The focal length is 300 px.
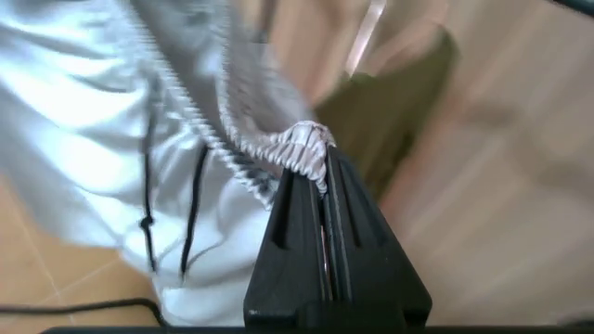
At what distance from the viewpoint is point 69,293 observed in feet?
3.128

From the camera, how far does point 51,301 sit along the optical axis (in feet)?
3.057

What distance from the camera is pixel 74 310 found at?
3.059 feet

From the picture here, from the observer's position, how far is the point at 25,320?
2.911 feet

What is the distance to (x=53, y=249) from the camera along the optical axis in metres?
1.026

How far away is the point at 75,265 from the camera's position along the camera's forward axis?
39.70 inches

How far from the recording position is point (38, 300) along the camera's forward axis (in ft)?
3.037

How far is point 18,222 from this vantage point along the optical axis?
105.8 cm

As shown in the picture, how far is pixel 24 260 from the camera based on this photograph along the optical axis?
3.237 ft
